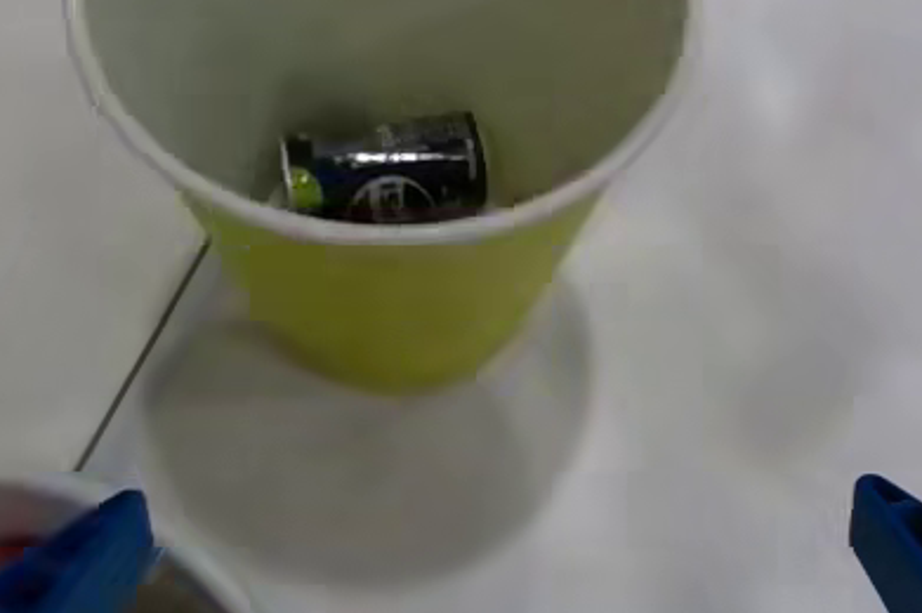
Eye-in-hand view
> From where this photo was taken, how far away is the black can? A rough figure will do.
Roughly 482 millimeters.
